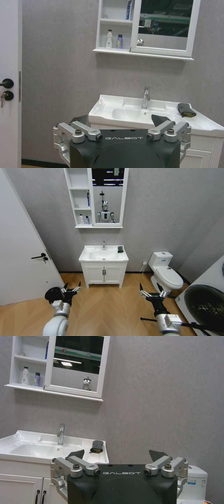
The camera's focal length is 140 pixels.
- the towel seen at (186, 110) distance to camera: 40.5 in
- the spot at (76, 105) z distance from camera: 50.0 in
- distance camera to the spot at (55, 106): 50.7 in
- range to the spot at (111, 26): 44.9 in
